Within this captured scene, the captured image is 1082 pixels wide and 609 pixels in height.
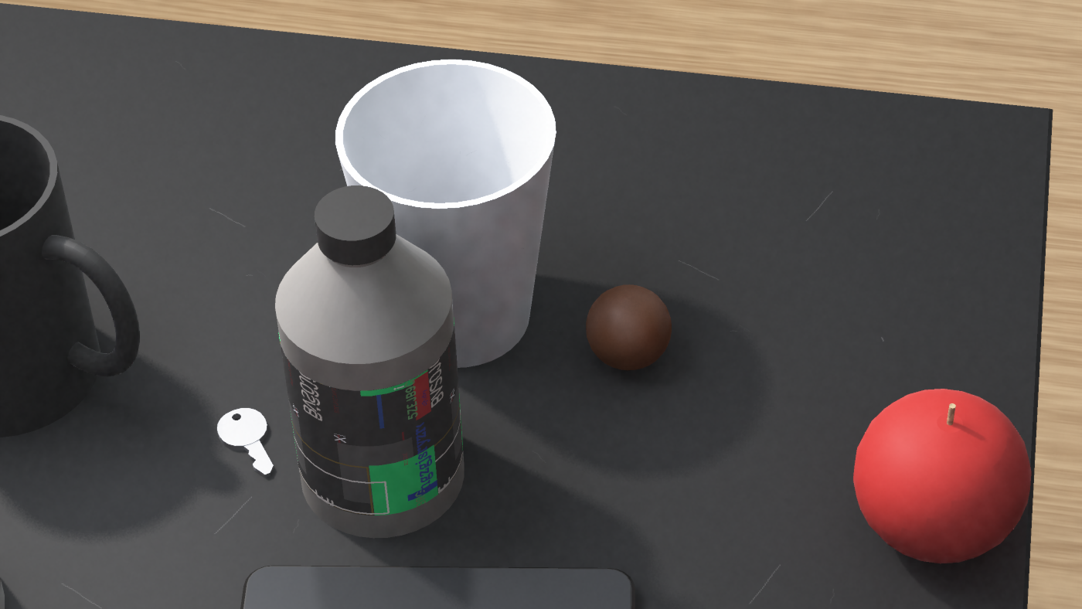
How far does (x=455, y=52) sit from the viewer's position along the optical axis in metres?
1.21

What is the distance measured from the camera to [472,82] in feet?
3.39

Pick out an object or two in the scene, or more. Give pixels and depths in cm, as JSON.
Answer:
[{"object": "mug", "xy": [49, 293], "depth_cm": 99.7}, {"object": "ball", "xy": [628, 327], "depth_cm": 102.9}]

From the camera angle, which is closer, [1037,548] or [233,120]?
[233,120]

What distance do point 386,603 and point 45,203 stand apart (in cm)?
21.2

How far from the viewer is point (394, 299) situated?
916 millimetres

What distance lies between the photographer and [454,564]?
3.228ft

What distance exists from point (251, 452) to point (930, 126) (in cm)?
37.0

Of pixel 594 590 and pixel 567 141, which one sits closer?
pixel 594 590

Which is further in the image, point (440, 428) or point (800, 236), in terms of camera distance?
point (800, 236)

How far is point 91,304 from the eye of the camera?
1091mm

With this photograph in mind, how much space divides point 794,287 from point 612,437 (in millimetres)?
121

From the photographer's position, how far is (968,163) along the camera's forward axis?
1142mm

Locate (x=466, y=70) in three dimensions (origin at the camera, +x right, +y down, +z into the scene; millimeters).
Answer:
(-32, -100, 1031)

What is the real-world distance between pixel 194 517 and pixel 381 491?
0.09 m

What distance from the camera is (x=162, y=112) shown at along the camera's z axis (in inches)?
46.44

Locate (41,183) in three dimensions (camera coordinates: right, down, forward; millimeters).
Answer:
(-212, -51, 1022)

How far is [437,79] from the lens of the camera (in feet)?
3.40
